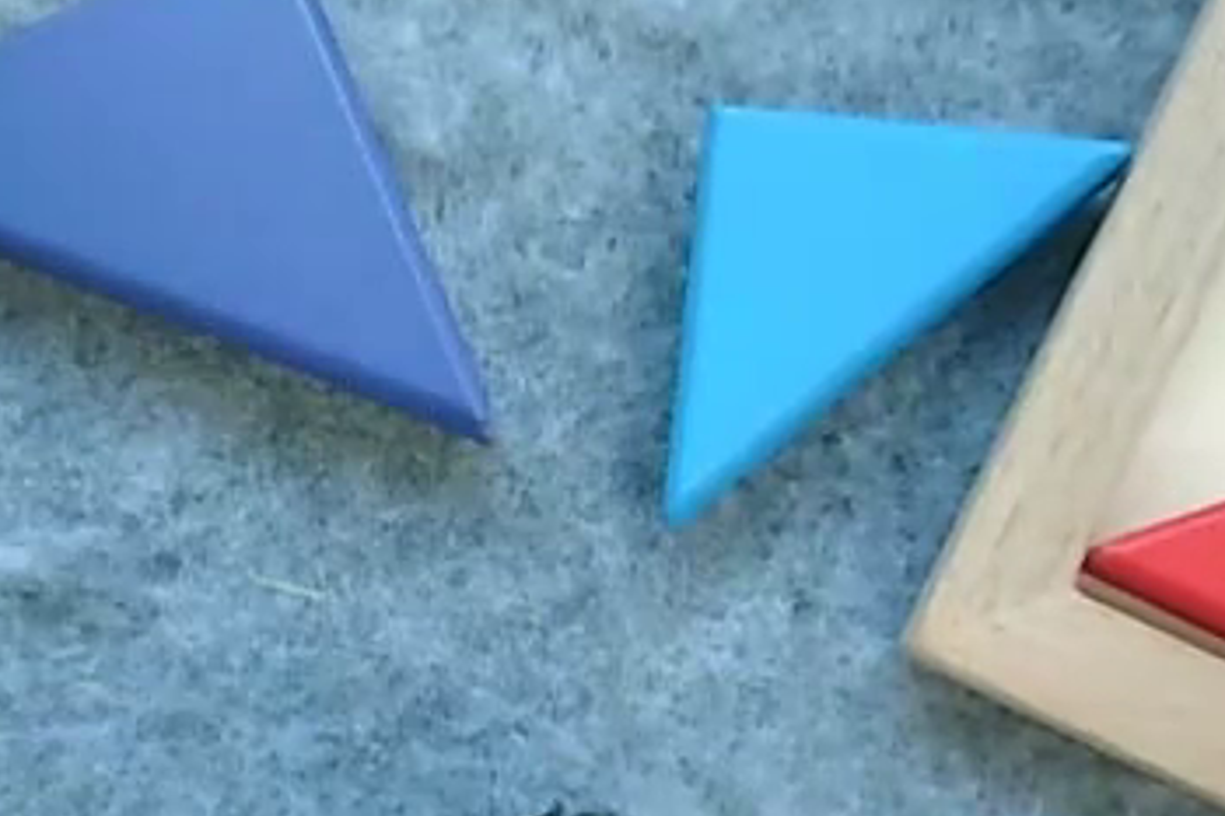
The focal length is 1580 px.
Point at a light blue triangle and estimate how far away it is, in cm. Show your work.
Pixel: (845, 229)
Opposite edges: (717, 108), (903, 340)
Size in pixels = √((903 - 717)² + (340 - 108)²) = 297 px
Real size ≈ 2.4 cm
Depth = focal length × real size / size in pixels = 1580 × 2.4 / 297 = 12.8 cm
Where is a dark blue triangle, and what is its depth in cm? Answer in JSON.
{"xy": [169, 148], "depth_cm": 13.0}
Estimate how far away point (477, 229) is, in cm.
13.7
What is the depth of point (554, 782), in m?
0.13
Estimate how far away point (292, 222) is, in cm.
12.9
